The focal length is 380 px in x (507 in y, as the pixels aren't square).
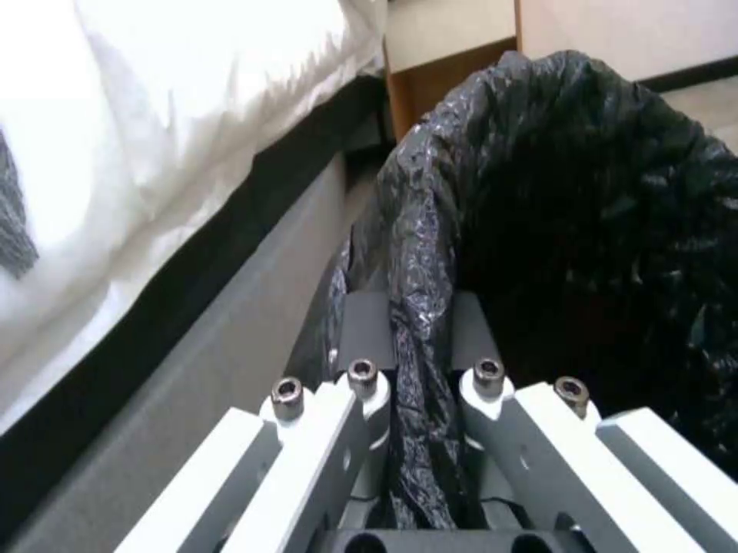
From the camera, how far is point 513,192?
0.171 metres

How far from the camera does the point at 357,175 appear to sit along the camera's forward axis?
145.2 centimetres

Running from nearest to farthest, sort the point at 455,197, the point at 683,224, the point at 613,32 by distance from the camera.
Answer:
the point at 455,197 < the point at 683,224 < the point at 613,32

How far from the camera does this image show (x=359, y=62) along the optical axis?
3.286 feet

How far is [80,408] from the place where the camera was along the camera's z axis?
0.351 metres

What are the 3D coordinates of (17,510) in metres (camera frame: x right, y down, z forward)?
(-0.288, 0.141, 0.306)

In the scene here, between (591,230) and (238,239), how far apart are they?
1.686 feet

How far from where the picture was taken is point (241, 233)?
0.599 meters

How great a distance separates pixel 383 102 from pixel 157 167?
1164 millimetres

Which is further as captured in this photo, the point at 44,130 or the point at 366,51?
the point at 366,51

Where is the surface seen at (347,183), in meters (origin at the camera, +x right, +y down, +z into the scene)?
(-0.090, -0.268, 1.403)

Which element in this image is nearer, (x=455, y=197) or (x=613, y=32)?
(x=455, y=197)

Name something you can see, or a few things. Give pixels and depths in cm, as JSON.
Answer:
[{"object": "crinkly black bag", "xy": [585, 200], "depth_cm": 18.6}]

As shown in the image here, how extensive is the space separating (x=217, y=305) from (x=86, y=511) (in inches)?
9.16

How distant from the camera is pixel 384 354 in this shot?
0.334 ft

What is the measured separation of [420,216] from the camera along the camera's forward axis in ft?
0.376

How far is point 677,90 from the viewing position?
4.036 ft

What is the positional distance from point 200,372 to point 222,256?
0.135 m
